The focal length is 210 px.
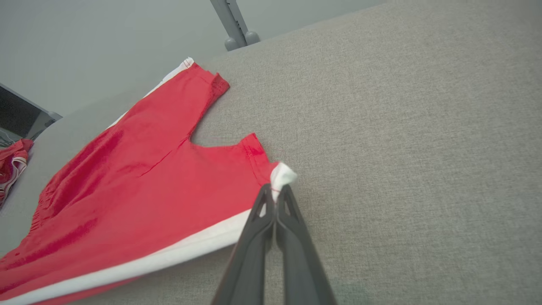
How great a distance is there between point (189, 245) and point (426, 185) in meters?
0.190

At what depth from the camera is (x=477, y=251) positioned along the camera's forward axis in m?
0.128

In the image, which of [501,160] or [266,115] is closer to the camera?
[501,160]

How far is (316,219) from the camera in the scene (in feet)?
0.560

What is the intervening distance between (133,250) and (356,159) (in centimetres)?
22.0

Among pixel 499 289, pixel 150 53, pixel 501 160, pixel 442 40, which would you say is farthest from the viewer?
pixel 150 53

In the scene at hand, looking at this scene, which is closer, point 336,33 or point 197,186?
point 197,186

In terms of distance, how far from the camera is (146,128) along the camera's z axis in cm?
29.1

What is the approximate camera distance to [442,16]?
0.779 ft

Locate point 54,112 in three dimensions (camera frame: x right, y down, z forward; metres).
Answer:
(-0.997, -0.266, 0.910)

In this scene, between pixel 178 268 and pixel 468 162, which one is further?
pixel 178 268

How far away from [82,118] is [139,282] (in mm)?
431

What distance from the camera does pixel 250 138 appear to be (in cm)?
22.2

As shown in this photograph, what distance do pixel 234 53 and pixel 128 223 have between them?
30.7 cm

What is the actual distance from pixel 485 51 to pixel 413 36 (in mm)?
73

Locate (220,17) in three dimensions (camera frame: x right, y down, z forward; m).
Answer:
(-0.145, -0.433, 0.578)

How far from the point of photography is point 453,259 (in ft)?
0.431

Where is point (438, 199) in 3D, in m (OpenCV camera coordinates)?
(0.121, 0.021, 0.149)

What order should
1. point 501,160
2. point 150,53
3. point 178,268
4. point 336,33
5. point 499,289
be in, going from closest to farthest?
point 499,289, point 501,160, point 178,268, point 336,33, point 150,53

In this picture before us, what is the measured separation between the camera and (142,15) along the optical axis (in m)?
0.568

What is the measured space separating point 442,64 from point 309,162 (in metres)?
0.169

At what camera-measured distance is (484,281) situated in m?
0.120

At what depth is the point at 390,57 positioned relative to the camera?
0.748 ft
